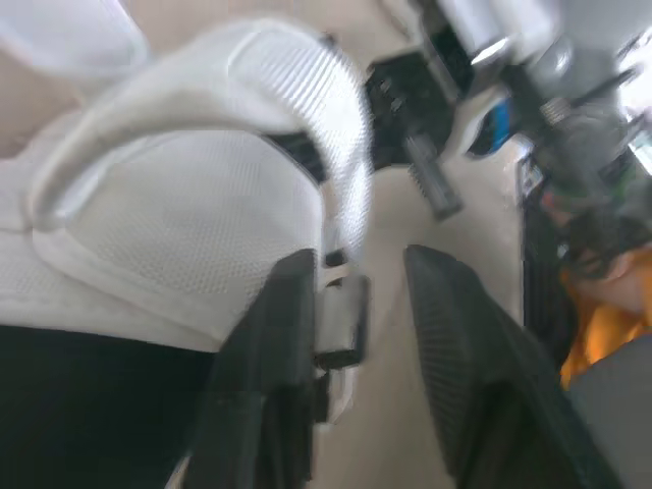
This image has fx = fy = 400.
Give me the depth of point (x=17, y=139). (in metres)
Roughly 0.12 m.

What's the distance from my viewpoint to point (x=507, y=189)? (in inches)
Roughly 18 in.

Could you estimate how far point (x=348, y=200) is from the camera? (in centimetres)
Roughly 9 cm.

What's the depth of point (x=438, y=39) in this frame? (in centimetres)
Roughly 15 cm.

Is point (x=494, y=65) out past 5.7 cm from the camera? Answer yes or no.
Yes.

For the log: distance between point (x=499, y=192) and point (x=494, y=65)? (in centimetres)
Roughly 32 cm.

